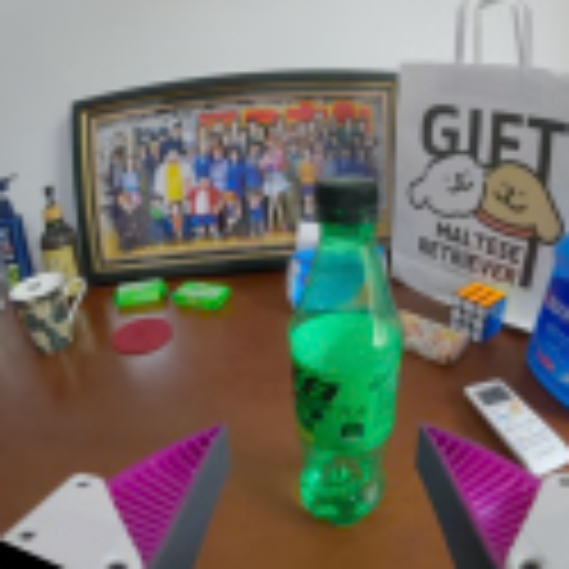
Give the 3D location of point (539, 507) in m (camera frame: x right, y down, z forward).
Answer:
(0.066, 0.060, 0.077)

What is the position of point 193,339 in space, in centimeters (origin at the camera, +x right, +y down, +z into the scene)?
(-12.5, 7.4, 53.1)

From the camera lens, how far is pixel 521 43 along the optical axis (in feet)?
1.160

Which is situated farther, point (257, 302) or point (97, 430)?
point (257, 302)

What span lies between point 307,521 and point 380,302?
19.3 cm

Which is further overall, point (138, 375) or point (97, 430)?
point (138, 375)

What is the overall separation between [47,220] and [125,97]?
0.253 meters

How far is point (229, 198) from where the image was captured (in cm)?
68.3

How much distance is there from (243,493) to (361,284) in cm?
21.8

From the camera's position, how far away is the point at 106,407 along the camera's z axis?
15.88 inches

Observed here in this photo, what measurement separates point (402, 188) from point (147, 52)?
54.0cm

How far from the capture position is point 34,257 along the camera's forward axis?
2.529 ft

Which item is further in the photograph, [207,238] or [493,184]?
[207,238]

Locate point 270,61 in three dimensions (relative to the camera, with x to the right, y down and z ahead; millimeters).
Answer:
(-34, -415, 662)

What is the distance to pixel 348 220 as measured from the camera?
0.181m

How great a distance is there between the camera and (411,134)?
534 millimetres

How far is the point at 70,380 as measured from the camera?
0.449 meters

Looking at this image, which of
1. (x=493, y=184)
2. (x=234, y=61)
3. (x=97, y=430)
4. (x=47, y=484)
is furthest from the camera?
(x=234, y=61)

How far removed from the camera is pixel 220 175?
0.673 metres

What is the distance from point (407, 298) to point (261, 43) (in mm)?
530

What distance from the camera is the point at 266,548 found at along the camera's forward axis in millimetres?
248

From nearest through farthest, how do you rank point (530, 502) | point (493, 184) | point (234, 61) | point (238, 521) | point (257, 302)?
point (530, 502) < point (238, 521) < point (493, 184) < point (257, 302) < point (234, 61)

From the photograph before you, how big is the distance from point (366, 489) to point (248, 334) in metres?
0.312
